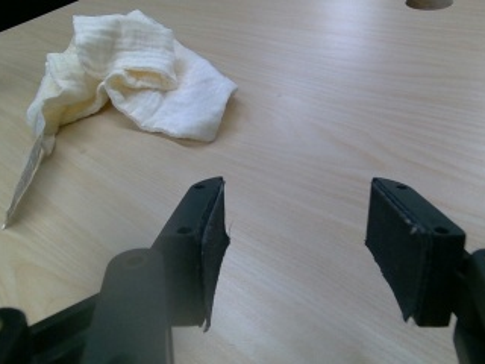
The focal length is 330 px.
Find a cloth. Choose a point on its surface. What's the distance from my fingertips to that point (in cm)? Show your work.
Where the fingertips would meet: at (293, 200), depth: about 11.2 cm
Cloth: at (126, 64), depth: about 26.6 cm
Ahead = object depth - fingertip depth = 26.6 - 11.2 = 15.4 cm
Right of the fingertips: about -12.3 cm
Down from the fingertips: about -10.2 cm
Total distance = sqrt(ahead^2 + right^2 + down^2) = sqrt(15.4^2 + (-12.3)^2 + (-10.2)^2) = 22.2 cm
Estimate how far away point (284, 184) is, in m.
0.20
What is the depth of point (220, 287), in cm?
15.9
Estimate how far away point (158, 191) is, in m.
0.21
